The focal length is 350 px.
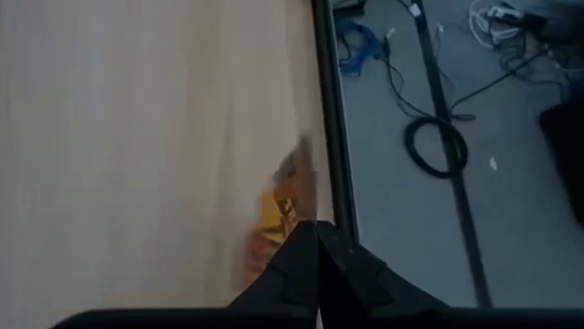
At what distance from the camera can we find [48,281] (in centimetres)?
18.3

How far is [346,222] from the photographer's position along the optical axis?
40.5 cm

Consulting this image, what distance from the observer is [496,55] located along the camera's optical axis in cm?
182.7

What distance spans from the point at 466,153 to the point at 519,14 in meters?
1.033

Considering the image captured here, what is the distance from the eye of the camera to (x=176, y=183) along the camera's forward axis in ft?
0.725

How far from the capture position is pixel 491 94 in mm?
1723

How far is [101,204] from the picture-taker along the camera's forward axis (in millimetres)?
203

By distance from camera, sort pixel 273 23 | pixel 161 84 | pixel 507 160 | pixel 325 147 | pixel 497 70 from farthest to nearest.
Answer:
1. pixel 497 70
2. pixel 507 160
3. pixel 325 147
4. pixel 273 23
5. pixel 161 84

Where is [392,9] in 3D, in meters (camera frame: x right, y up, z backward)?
(0.478, 0.740, -1.693)

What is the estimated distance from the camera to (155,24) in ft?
0.825

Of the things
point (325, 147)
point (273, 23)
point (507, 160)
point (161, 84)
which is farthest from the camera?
point (507, 160)

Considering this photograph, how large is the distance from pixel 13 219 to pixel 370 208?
1.230 metres

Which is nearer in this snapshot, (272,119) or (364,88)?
(272,119)

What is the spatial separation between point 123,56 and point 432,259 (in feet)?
4.440

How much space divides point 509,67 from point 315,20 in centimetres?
175.3

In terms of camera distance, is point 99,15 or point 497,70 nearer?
point 99,15

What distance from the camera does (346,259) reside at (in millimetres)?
77

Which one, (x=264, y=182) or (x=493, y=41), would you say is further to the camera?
(x=493, y=41)

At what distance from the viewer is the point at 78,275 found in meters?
0.188

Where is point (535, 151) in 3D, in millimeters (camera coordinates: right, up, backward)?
(1166, 63, -1693)

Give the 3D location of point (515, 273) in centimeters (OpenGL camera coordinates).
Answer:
(92.6, -45.2, -144.3)

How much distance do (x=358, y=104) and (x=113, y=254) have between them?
1342 millimetres

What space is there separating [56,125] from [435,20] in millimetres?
1903
